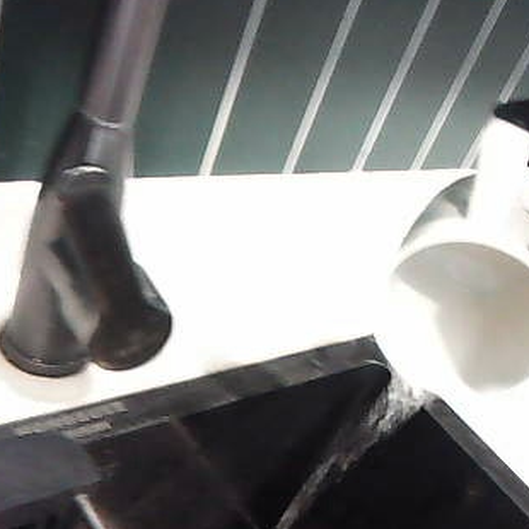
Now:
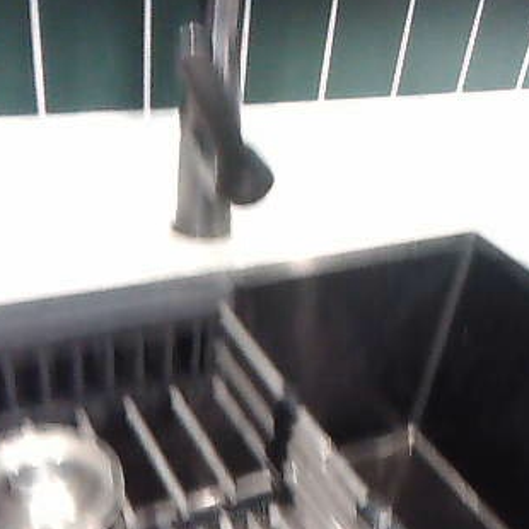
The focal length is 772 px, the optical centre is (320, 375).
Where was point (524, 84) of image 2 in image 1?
[423, 166]
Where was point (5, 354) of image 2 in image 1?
out of view
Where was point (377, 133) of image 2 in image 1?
[266, 208]
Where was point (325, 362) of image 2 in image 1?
[190, 505]
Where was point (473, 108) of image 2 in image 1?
[370, 191]
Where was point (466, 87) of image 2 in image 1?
[366, 168]
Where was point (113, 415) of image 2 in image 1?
out of view
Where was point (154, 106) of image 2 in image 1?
out of view
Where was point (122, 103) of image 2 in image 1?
out of view
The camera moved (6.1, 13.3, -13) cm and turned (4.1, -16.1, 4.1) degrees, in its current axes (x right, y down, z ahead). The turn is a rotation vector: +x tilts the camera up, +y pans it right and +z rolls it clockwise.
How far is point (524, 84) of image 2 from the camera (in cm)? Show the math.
Same point in image 1: (423, 166)
Lens distortion: small
Without the rotation = (423, 166) rotated by (-4.1, 16.1, -4.1) degrees = (640, 195)
Disparity in x = 640 − 524 = 116 px
Pixels from centre = 640 − 320 = 320 px
Depth = (focal length × move right − pixels from centre × move ahead) / disparity = (772 × 6.1 − 320 × (-13)) / 116 = (4709.2 − (-4160)) / 116 = 8869.2 / 116 = 76.5 cm
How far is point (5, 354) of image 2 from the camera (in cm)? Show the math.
Same point in image 1: out of view, so can't triangulate
Depth by eye ≈ 44.8 cm
